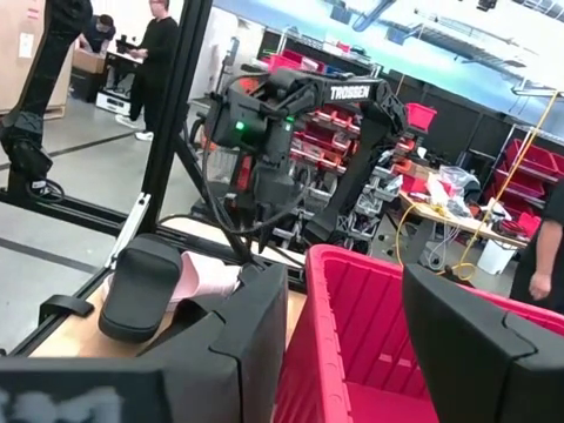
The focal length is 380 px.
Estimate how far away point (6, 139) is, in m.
0.66
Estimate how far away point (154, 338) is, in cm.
50.7
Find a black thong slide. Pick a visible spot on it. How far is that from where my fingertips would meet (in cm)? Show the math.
Where the fingertips would meet: at (344, 278), depth ~ 10.9 cm
Black thong slide: at (149, 264), depth ~ 57.5 cm
Forward = object depth - fingertip depth = 57.5 - 10.9 = 46.6 cm
Right of the fingertips ~ -24.9 cm
Down from the fingertips ~ 5.9 cm
Total distance = sqrt(forward**2 + right**2 + down**2) = sqrt(46.6**2 + (-24.9)**2 + 5.9**2) = 53.2 cm
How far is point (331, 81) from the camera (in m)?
0.59
